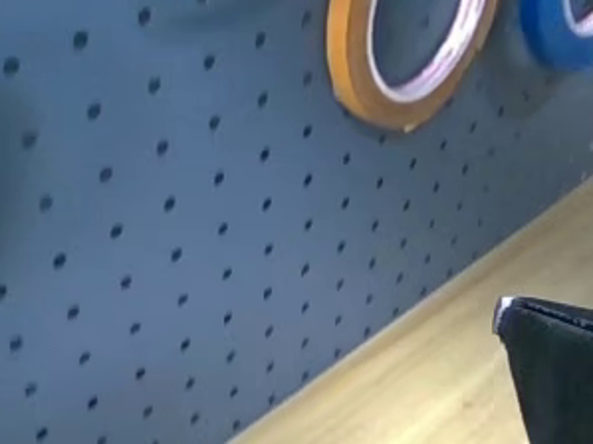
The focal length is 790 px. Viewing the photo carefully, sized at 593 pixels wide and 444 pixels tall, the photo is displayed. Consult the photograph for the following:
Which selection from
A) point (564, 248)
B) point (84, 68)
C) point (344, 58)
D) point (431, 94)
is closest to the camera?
point (84, 68)

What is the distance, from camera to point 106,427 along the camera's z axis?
1.012 ft

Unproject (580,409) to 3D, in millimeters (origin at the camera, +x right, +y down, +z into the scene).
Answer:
(32, 21, 93)

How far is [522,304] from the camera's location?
109 mm

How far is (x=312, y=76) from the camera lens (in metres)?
0.31

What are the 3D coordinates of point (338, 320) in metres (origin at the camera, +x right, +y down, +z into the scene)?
(0.020, 0.050, 0.403)

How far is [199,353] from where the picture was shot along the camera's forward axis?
333 mm

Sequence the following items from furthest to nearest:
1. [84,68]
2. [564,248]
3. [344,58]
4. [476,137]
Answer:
[564,248]
[476,137]
[344,58]
[84,68]

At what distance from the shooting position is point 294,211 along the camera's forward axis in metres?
0.34

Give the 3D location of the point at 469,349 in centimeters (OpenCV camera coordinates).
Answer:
(9.0, 6.9, 43.0)

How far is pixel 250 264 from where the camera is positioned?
33.3cm

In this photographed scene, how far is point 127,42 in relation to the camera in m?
0.24

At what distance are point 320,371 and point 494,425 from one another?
3.46 inches

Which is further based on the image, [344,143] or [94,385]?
[344,143]

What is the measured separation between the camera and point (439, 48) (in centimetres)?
36.8

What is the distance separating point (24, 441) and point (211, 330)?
0.09 meters

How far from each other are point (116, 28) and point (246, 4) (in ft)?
0.18

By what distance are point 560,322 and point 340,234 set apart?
0.27m

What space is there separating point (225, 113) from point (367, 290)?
6.13 inches

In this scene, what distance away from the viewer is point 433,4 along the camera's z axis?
35.3 centimetres

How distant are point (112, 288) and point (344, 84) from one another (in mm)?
124

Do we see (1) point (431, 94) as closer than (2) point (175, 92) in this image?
No

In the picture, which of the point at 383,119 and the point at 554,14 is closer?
the point at 383,119
